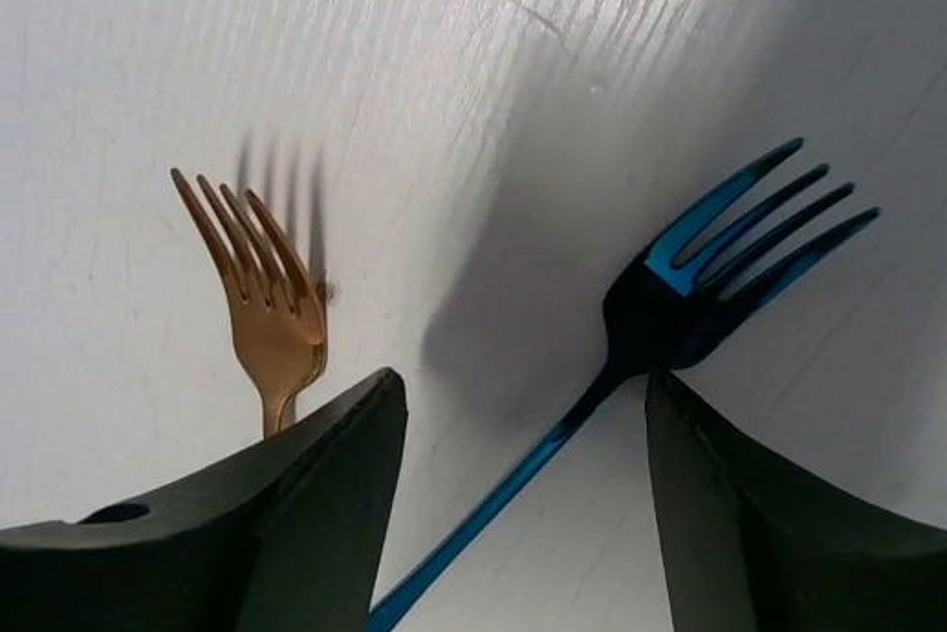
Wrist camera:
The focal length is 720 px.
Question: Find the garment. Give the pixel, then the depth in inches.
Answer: I don't see any garment in this image.

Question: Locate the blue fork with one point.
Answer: (704, 290)

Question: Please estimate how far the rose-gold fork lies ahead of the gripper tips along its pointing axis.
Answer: 0.8 in.

